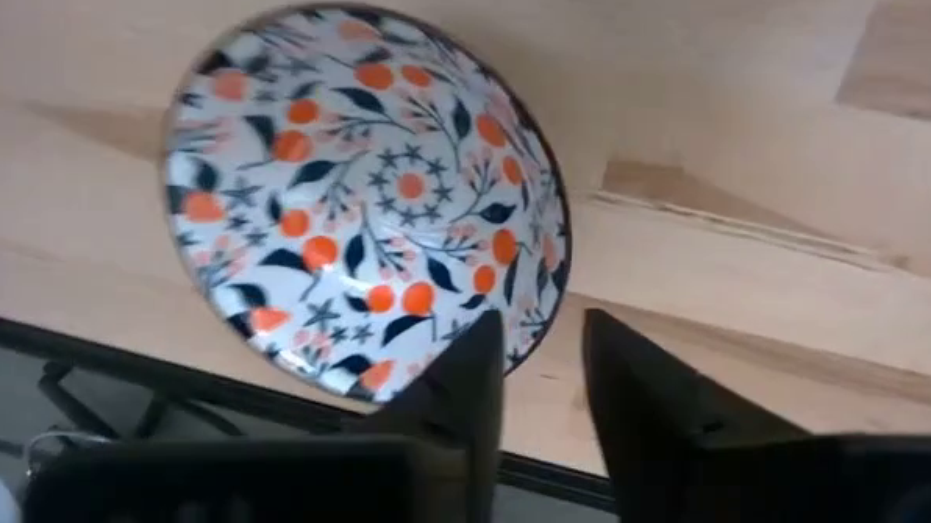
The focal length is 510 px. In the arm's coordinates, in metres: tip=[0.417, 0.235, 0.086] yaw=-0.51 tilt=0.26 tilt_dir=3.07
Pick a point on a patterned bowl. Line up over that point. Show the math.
Patterned bowl: pixel (370, 213)
Spot straight below the gripper: (564, 259)
Error right in the image ≈ -0.074 m
Error up in the image ≈ -0.008 m (measured in the arm's xy plane; from this camera angle, the point appears above the landing spot)
Image right, in the arm's axes = (cos(yaw), sin(yaw)) = (cos(-0.51), sin(-0.51)) = (0.873, -0.488)
Image up, in the arm's axes = (-sin(yaw), cos(yaw)) = (0.488, 0.873)
Move = error right × image right + error up × image up = -0.074 × (0.873, -0.488) + (-0.008) × (0.488, 0.873) = (-0.069, 0.029) m
Target = tip + move = (0.417, 0.235) + (-0.069, 0.029) = (0.348, 0.264) m
Distance to move = √((-0.069)² + 0.029²) = 0.075 m
Lined up before moving (within 0.02 m)? 0.075 ≥ 0.02, so no
